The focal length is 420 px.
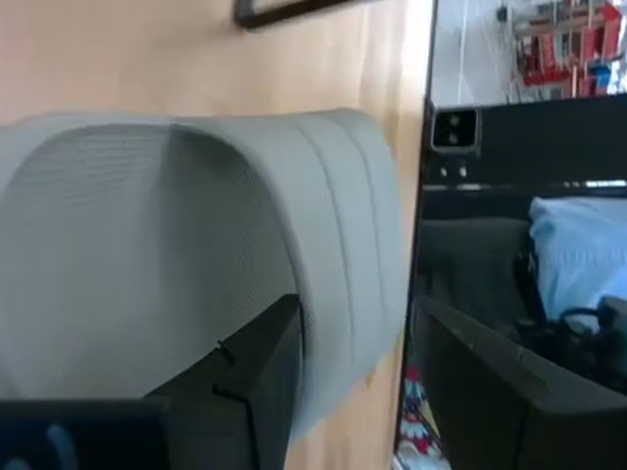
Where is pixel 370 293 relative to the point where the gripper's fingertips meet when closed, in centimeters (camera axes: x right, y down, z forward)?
(0.7, -0.1, 2.7)

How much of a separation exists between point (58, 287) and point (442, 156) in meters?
0.372

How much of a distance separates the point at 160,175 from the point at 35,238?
1.61 inches

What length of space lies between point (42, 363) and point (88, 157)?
0.058m

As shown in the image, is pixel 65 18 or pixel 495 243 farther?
pixel 495 243

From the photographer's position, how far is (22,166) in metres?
0.108

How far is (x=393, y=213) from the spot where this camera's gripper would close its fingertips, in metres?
0.055

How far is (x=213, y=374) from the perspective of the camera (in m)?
0.064

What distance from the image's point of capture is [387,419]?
39.3 cm

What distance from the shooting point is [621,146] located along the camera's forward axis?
5.740ft

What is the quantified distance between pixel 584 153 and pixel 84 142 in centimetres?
213.1

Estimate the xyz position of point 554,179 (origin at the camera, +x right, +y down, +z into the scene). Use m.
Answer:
(1.062, -0.244, 1.837)

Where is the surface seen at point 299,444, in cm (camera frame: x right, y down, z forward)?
(-0.8, 12.9, 25.7)

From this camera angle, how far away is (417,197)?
1.389 feet

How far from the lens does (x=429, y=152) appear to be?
0.421 m

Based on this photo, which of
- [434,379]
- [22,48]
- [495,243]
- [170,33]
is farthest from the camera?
[495,243]

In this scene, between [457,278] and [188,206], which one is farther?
[457,278]

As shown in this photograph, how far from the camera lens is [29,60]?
120mm

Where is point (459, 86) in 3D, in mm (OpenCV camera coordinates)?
(1138, -1156, 3280)

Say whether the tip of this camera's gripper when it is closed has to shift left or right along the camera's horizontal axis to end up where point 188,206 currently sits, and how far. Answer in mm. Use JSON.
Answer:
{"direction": "left", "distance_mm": 54}

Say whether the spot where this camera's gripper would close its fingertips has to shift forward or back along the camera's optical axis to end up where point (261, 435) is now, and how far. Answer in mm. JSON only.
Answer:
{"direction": "back", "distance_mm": 45}

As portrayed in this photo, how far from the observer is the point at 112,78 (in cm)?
14.2

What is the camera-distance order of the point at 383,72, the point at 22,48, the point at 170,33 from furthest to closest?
the point at 383,72
the point at 170,33
the point at 22,48

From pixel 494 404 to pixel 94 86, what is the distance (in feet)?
0.468

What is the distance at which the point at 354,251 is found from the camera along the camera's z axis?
12.8cm

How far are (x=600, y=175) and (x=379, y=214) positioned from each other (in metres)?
2.018

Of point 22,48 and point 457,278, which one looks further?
point 457,278
